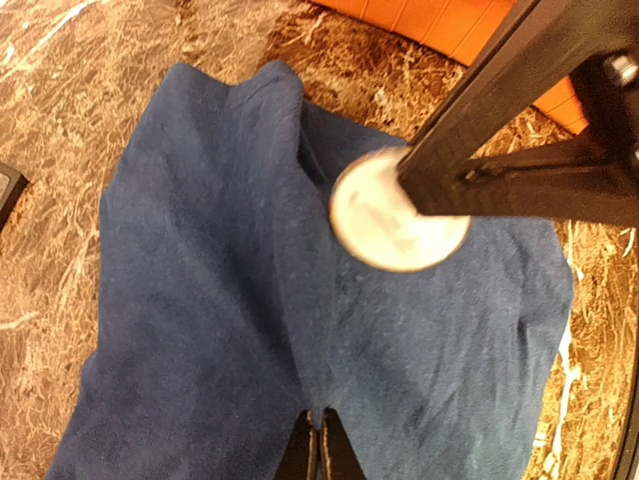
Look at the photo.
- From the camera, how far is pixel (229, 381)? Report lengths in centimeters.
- Approximately 13.4 cm.
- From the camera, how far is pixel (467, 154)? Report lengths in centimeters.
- Approximately 7.3 cm.
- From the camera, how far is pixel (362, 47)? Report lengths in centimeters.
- Approximately 22.9 cm.
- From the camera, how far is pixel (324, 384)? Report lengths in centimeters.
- Approximately 14.5 cm.
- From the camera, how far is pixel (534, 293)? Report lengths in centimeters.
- Approximately 17.4 cm.
